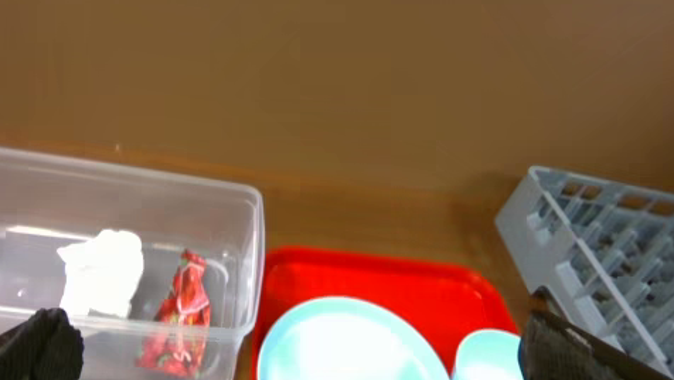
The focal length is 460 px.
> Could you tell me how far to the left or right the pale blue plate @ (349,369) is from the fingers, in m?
Right 0.046 m.
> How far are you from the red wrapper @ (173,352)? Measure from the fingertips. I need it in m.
0.294 m.
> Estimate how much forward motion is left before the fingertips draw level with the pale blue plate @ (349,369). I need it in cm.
24.4 cm.
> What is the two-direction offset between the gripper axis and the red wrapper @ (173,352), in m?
Left 0.098 m; down 0.208 m.
